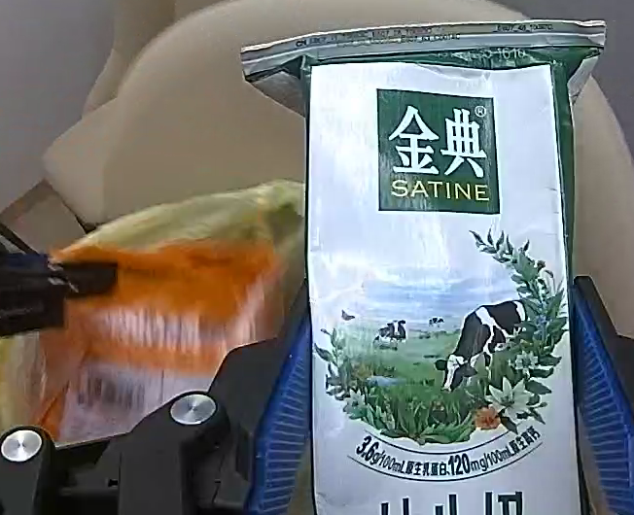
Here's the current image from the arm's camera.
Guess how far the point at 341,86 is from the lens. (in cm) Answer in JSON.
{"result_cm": 12.1}
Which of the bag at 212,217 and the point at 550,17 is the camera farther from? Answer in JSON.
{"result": "point at 550,17"}
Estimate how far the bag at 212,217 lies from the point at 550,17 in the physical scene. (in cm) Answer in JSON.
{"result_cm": 47.4}
